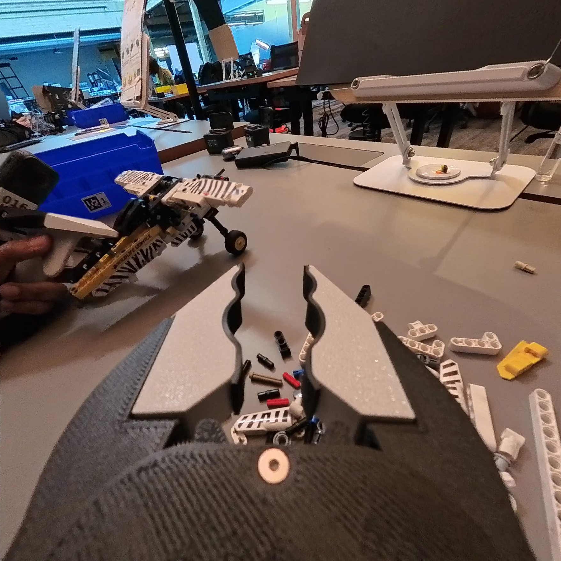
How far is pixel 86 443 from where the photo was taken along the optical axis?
0.06 metres

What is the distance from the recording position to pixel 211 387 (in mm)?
67

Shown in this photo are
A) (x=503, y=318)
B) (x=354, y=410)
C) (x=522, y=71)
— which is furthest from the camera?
(x=522, y=71)

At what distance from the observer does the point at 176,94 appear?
12.319 feet

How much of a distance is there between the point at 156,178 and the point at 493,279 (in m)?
0.37

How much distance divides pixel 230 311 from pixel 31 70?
7578mm

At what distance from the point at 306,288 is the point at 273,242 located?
0.23m

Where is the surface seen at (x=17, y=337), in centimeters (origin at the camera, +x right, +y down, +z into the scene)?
(-28.5, 6.2, 26.9)

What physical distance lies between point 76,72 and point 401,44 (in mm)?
2376

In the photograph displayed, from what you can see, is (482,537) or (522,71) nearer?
(482,537)

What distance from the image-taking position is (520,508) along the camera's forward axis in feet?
0.41

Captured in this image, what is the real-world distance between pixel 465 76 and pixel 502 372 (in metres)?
0.29

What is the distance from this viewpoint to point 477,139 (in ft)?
8.75

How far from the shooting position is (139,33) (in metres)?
0.99

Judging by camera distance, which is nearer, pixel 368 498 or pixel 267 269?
pixel 368 498

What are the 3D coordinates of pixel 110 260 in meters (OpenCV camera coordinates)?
(-0.173, -0.020, 0.258)

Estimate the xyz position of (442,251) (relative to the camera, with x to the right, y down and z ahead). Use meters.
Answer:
(0.179, -0.032, 0.288)

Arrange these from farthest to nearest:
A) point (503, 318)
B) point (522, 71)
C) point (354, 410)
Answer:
point (522, 71) > point (503, 318) > point (354, 410)

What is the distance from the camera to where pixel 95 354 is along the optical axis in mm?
236

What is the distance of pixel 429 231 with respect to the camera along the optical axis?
321 mm

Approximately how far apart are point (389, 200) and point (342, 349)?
0.38 meters

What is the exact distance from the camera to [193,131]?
0.97 metres

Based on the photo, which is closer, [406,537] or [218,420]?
[406,537]
